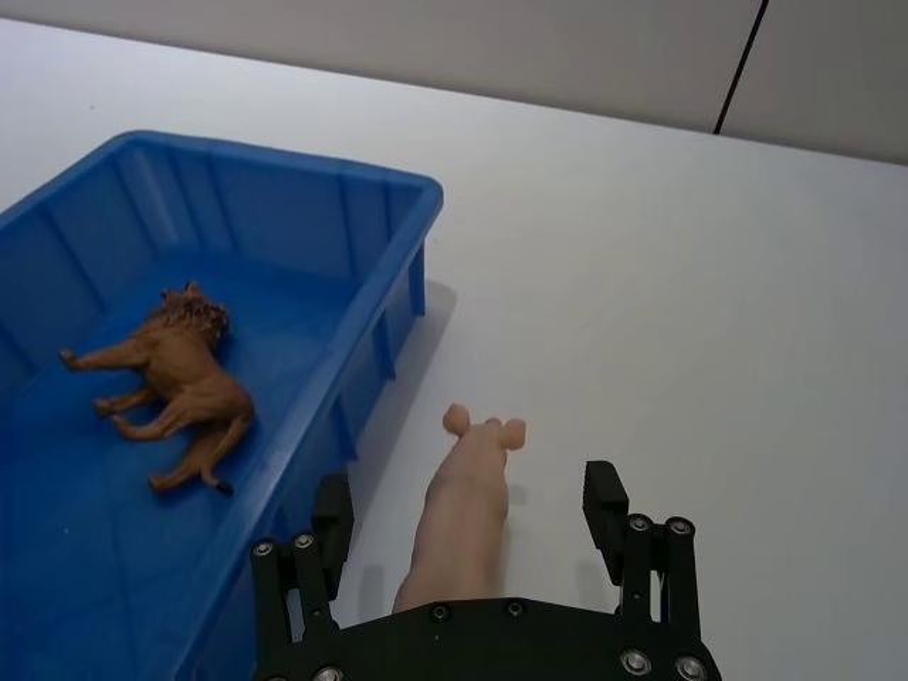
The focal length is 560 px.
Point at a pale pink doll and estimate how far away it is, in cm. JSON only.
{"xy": [467, 504], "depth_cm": 18.2}
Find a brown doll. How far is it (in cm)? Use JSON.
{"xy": [176, 383], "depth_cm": 24.1}
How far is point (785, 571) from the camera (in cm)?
21.3
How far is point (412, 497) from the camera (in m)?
0.233
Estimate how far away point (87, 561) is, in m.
0.211
